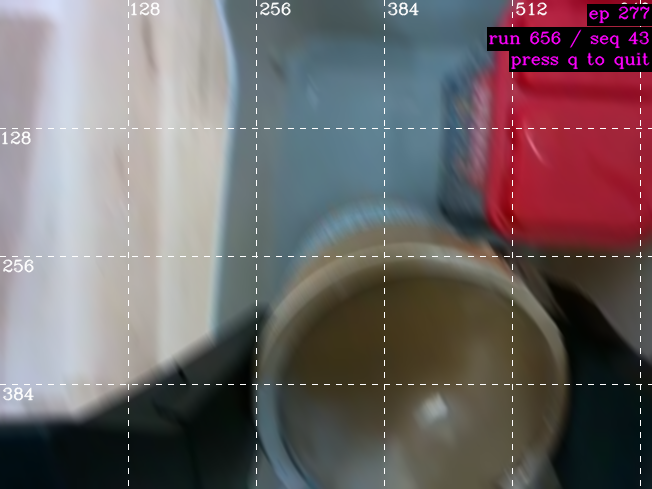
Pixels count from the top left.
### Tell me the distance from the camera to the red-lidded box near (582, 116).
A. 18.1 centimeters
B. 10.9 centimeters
B. 10.9 centimeters

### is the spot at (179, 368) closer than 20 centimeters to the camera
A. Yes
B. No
A. Yes

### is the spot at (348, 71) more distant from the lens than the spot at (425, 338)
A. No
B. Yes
B. Yes

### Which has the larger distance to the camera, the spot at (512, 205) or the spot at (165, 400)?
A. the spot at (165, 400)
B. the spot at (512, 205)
B. the spot at (512, 205)

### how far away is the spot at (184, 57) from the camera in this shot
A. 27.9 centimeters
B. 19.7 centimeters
B. 19.7 centimeters

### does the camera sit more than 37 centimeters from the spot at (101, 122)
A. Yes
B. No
B. No

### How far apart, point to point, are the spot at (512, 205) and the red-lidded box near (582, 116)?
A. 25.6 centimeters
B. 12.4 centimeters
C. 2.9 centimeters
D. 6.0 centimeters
C. 2.9 centimeters

